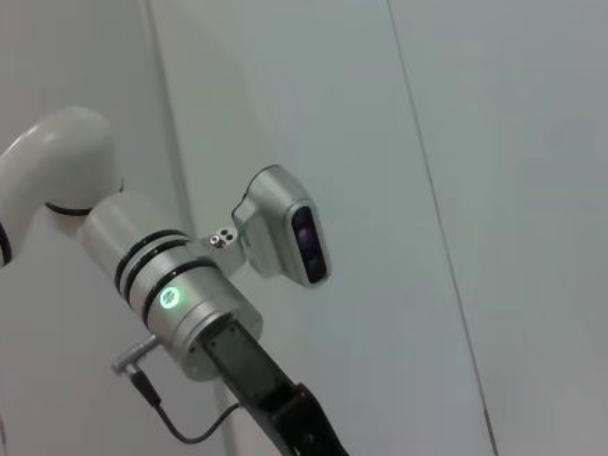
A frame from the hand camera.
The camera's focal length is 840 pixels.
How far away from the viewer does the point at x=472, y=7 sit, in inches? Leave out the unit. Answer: 28.1
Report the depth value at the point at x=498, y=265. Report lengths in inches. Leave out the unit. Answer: 29.3
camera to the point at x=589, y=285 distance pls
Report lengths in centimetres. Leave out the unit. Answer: 65.3
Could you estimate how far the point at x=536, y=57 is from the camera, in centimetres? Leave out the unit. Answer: 65.7
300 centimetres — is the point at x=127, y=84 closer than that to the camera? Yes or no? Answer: Yes.
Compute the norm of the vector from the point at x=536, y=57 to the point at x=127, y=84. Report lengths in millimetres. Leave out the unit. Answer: 1028
